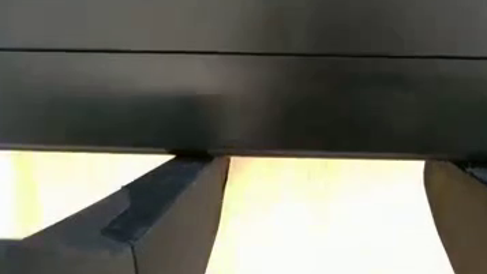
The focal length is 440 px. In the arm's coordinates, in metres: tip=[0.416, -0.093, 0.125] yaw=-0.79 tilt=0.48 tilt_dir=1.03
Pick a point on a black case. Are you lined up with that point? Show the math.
Black case: pixel (385, 55)
Going straight down, the gripper lands at: (328, 159)
Error right in the image ≈ 0.013 m
Error up in the image ≈ 0.021 m
Image right, in the arm's axes = (cos(yaw), sin(yaw)) = (cos(-0.79), sin(-0.79)) = (0.704, -0.710)
Image up, in the arm's axes = (-sin(yaw), cos(yaw)) = (0.710, 0.704)
Move = error right · image right + error up · image up = 0.013 · (0.704, -0.710) + 0.021 · (0.710, 0.704) = (0.024, 0.006) m
Target = tip + move = (0.416, -0.093) + (0.024, 0.006) = (0.440, -0.087) m
Length of the move = √(0.024² + 0.006²) = 0.025 m
Lined up (within 0.02 m)? 0.025 ≥ 0.02, so no
